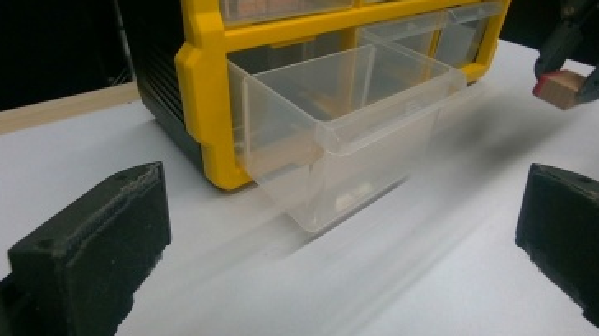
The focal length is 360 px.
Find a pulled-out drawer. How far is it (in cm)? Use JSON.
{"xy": [349, 130], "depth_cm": 17.0}
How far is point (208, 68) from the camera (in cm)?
20.4
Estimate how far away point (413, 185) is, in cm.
29.5
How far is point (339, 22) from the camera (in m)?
0.26
